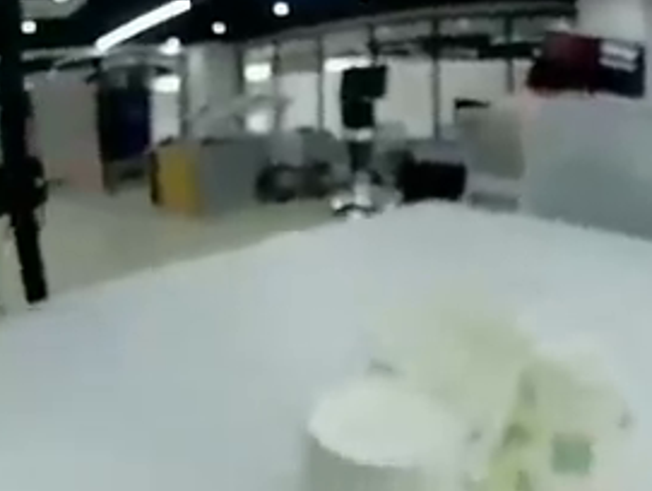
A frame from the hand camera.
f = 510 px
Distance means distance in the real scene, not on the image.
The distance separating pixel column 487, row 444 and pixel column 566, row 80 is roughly 9.0 feet.
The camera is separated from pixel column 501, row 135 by 7.1 feet.
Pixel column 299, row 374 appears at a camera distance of 1.2 feet.
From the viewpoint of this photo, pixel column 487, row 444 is 0.6 feet away.
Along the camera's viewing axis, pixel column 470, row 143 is 7.7 feet out.
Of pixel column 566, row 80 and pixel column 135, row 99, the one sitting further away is pixel column 135, row 99.
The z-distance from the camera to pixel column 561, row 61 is 8.0 feet.
